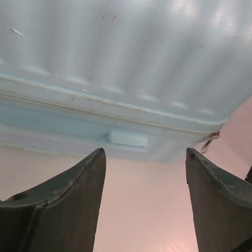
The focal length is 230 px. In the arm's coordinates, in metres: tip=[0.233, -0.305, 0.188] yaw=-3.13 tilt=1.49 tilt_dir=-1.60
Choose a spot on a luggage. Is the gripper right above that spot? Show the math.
Luggage: at (107, 63)
Going straight down, the gripper lands at: (92, 214)
Error right in the picture ≈ -0.033 m (measured parallel to the ground, though from here the point appears right of the landing spot)
Error up in the picture ≈ 0.063 m
Picture right, in the arm's axes = (cos(yaw), sin(yaw)) = (cos(-3.13), sin(-3.13)) = (-1.000, -0.012)
Picture up, in the arm's axes = (-sin(yaw), cos(yaw)) = (0.012, -1.000)
Move = error right × picture right + error up × picture up = -0.033 × (-1.000, -0.012) + 0.063 × (0.012, -1.000) = (0.034, -0.063) m
New position = tip + move = (0.233, -0.305) + (0.034, -0.063) = (0.267, -0.368) m
Distance to move = √(0.034² + (-0.063)²) = 0.072 m
Lined up (within 0.02 m)? 0.072 ≥ 0.02, so no
